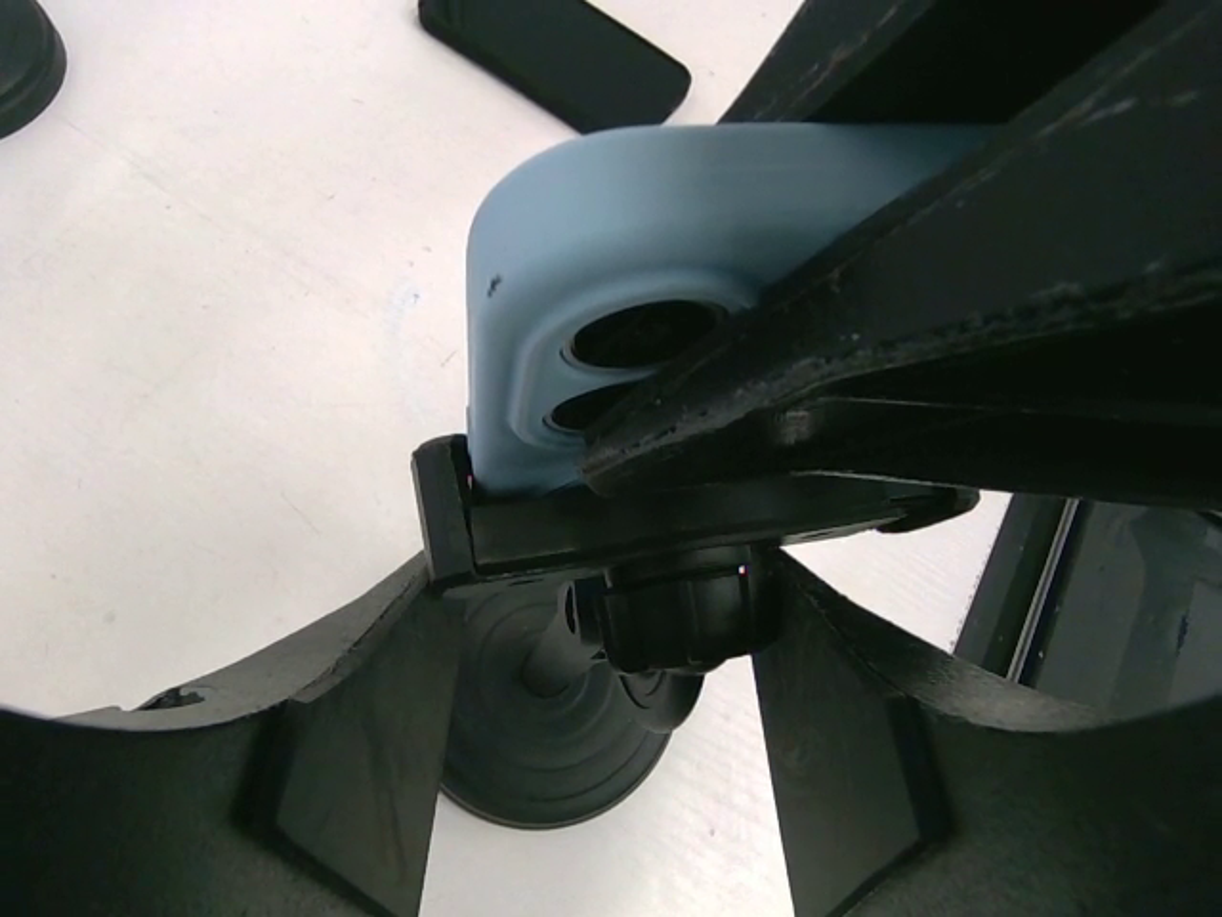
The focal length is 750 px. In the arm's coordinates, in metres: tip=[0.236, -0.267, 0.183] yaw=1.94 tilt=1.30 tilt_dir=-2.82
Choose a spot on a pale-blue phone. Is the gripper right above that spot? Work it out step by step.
Pale-blue phone: at (632, 287)
Going straight down, the gripper lands at: (606, 556)
Offset right in the picture ≈ -0.014 m (measured in the arm's xy plane; from this camera angle, the point appears right of the landing spot)
Offset up in the picture ≈ -0.003 m
Picture right, in the arm's axes = (cos(yaw), sin(yaw)) = (cos(1.94), sin(1.94)) = (-0.361, 0.933)
Picture up, in the arm's axes = (-sin(yaw), cos(yaw)) = (-0.933, -0.361)
Move = offset right × picture right + offset up × picture up = -0.014 × (-0.361, 0.933) + (-0.003) × (-0.933, -0.361) = (0.008, -0.012) m
New position = tip + move = (0.236, -0.267) + (0.008, -0.012) = (0.244, -0.279) m
Distance to move = √(0.008² + (-0.012)²) = 0.014 m
Lined up (within 0.02 m)? 0.014 < 0.02, so yes
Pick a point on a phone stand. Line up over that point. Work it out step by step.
Phone stand: at (554, 738)
Going straight down, the gripper lands at: (606, 556)
Offset right in the picture ≈ 0.009 m (measured in the arm's xy plane; from this camera angle, the point appears left of the landing spot)
Offset up in the picture ≈ -0.023 m
Picture right, in the arm's axes = (cos(yaw), sin(yaw)) = (cos(1.94), sin(1.94)) = (-0.361, 0.933)
Picture up, in the arm's axes = (-sin(yaw), cos(yaw)) = (-0.933, -0.361)
Move = offset right × picture right + offset up × picture up = 0.009 × (-0.361, 0.933) + (-0.023) × (-0.933, -0.361) = (0.018, 0.017) m
New position = tip + move = (0.236, -0.267) + (0.018, 0.017) = (0.254, -0.250) m
Distance to move = √(0.018² + 0.017²) = 0.025 m
Already lined up (within 0.02 m)? 0.025 ≥ 0.02, so no
